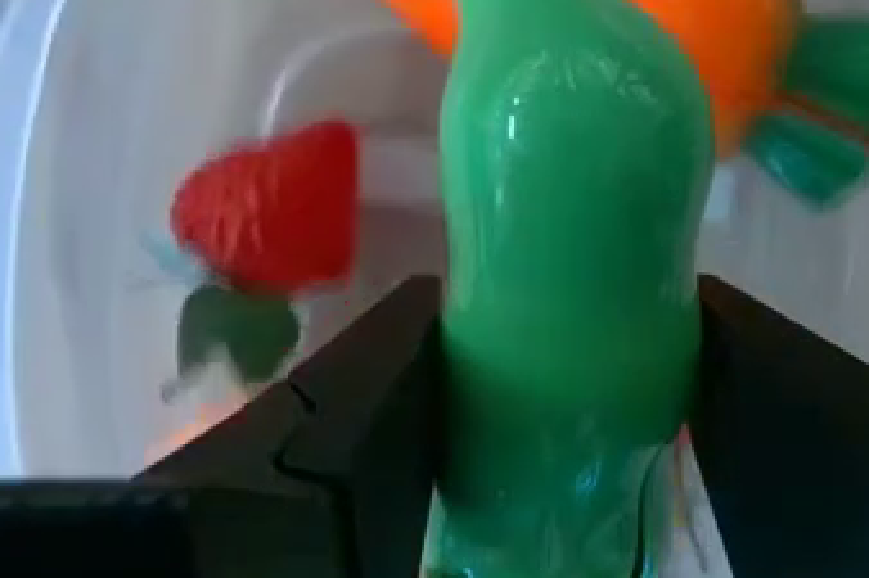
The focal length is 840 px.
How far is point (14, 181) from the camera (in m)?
0.170
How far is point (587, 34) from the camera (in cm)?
8.3
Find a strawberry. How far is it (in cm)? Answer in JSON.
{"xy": [263, 217], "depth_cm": 13.3}
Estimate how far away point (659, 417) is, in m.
0.086
